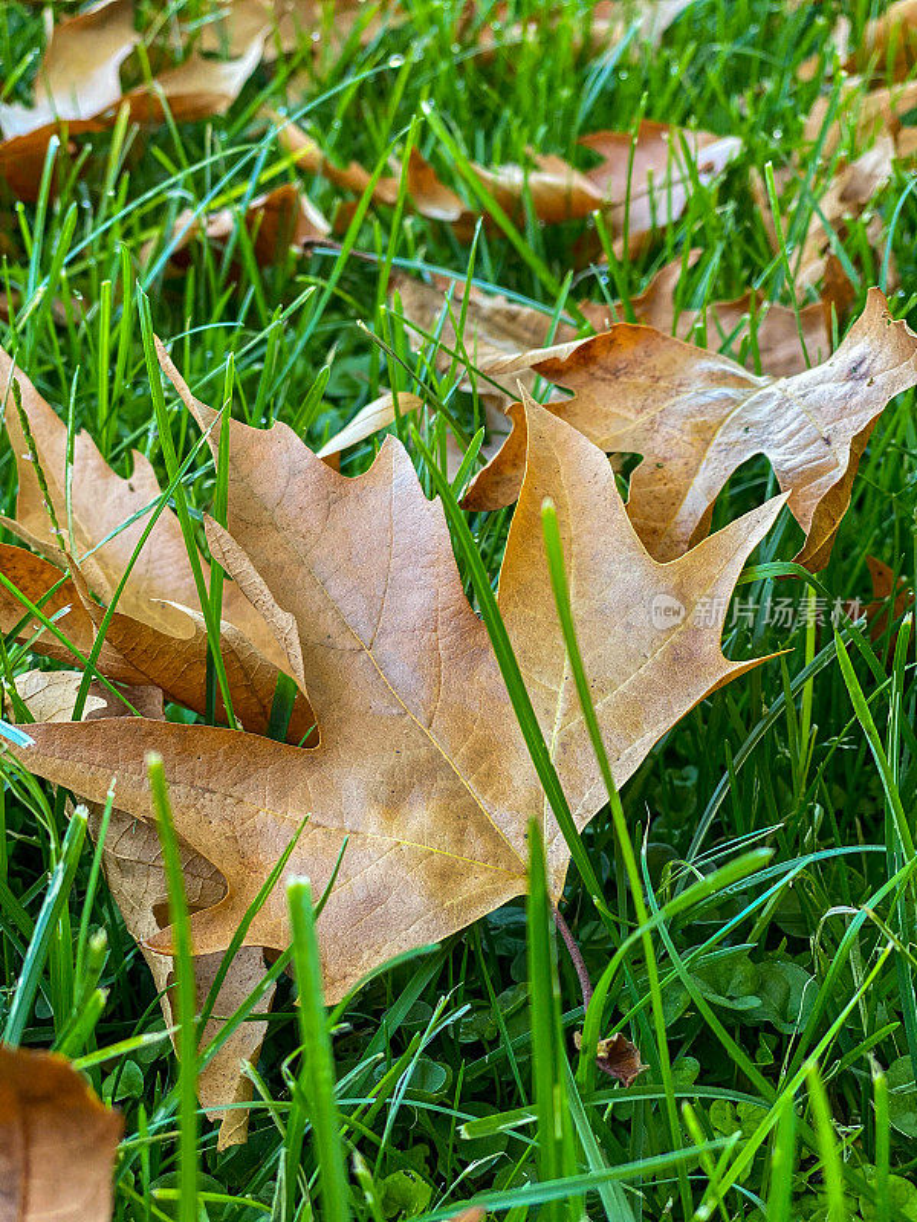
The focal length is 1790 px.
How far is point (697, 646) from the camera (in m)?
0.39
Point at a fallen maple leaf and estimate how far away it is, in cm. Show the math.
Pixel: (152, 905)
Edges: (64, 671), (243, 1138)
Size in the image = √((243 − 64)² + (1138 − 671)²) = 500 px
Actual size ≈ 11.0 cm
Distance = focal length × actual size / size in the image = 1790 × 11.0 / 500 = 39.4 cm
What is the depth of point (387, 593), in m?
0.40
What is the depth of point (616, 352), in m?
0.47
